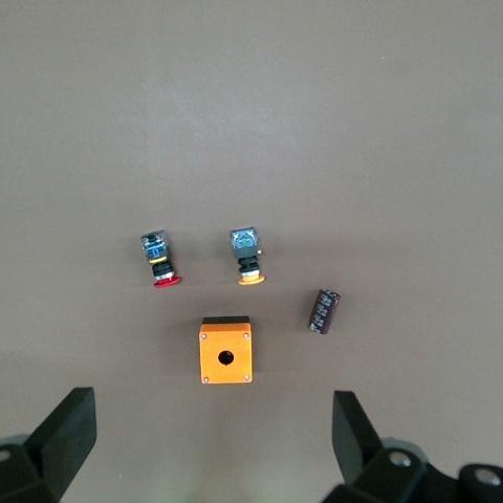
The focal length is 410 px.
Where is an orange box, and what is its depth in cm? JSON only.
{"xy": [224, 335], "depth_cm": 56.1}
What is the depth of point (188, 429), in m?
0.655
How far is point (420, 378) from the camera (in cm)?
64.5
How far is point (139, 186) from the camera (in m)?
0.577
